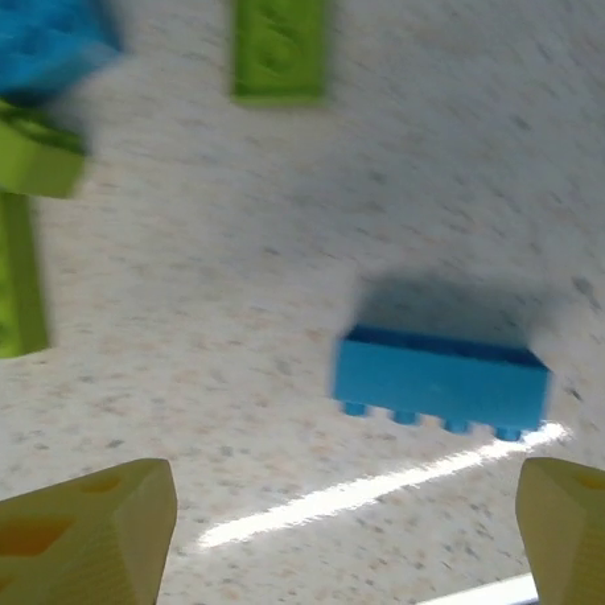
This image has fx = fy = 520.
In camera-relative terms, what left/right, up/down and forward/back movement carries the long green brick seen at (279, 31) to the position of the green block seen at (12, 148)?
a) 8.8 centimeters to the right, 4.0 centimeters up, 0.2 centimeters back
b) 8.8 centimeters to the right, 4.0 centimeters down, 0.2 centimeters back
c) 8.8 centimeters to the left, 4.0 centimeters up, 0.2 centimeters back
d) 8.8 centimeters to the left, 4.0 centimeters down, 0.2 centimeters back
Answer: d
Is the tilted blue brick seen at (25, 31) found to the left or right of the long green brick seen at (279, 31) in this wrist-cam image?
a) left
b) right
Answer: a
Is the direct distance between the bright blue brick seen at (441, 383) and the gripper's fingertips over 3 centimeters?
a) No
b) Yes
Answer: b
